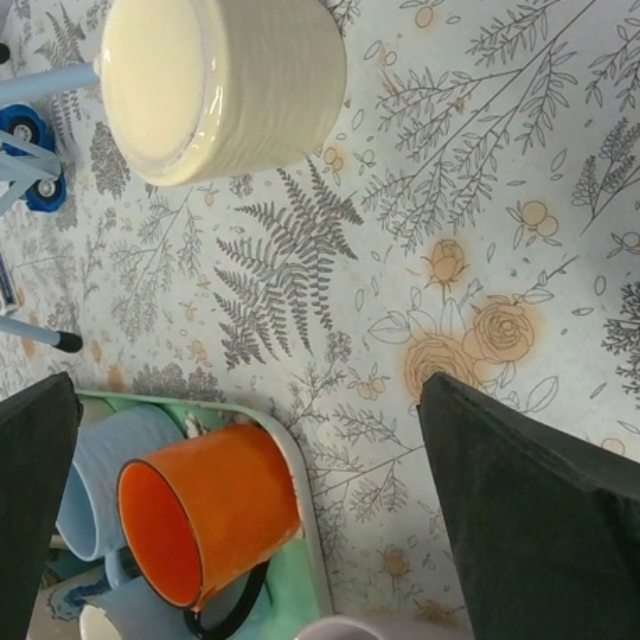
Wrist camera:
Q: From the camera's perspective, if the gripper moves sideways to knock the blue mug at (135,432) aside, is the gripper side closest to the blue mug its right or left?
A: left
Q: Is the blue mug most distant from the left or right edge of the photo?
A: right
